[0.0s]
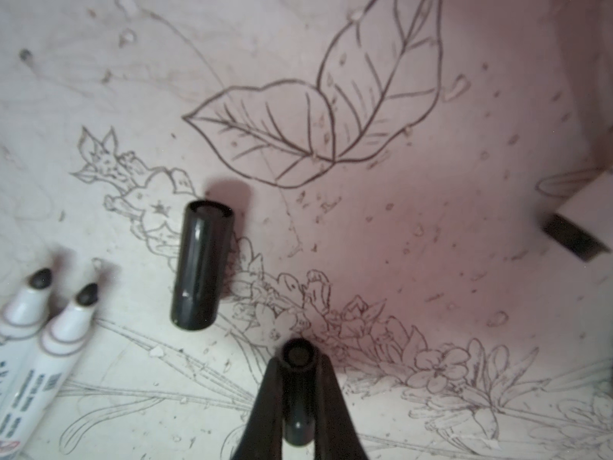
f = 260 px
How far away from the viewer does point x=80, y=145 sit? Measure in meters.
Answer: 0.068
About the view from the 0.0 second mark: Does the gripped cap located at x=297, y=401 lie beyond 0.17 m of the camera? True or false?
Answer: false
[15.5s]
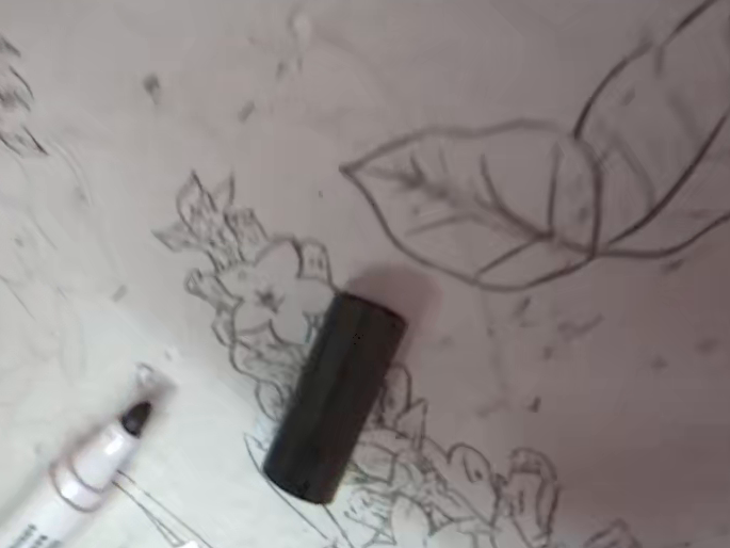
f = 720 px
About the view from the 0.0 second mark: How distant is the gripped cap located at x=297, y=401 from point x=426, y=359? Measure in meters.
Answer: 0.048
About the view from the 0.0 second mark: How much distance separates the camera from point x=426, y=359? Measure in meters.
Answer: 0.096
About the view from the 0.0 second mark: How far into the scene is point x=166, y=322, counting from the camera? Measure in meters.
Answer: 0.090
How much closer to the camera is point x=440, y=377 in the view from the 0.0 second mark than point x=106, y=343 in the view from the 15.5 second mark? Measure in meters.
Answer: 0.045
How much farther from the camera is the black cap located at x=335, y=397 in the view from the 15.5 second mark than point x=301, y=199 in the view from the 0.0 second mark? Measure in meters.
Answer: 0.057
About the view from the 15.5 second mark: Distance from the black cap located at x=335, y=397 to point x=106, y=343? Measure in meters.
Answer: 0.050
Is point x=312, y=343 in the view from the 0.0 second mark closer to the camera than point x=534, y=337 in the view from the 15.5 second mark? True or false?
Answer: true
